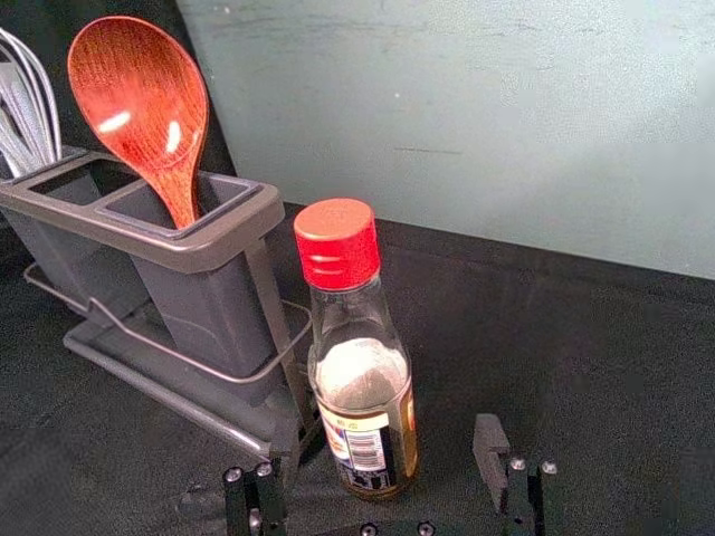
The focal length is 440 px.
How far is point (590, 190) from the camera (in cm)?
67.6
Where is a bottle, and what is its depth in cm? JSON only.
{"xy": [363, 402], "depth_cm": 18.8}
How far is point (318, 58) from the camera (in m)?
0.770
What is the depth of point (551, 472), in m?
0.125
